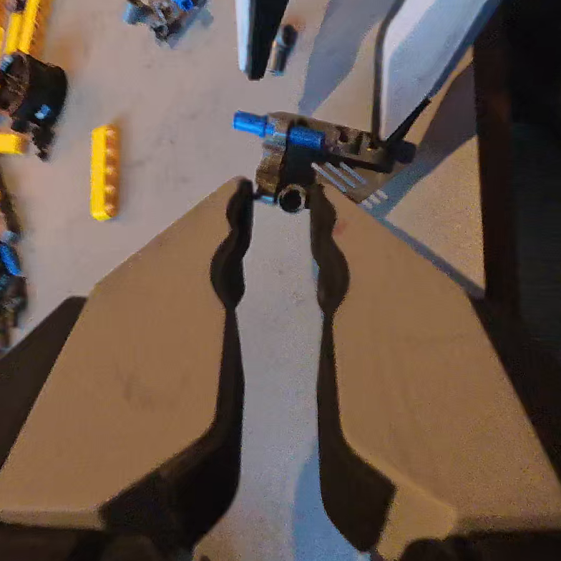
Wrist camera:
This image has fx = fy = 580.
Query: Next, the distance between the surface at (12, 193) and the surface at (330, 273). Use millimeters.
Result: 233 mm.
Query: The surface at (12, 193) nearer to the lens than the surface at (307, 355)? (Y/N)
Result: N.
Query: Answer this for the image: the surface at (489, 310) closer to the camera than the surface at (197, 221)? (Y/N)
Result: Y.
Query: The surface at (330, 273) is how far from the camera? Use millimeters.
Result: 105 mm.
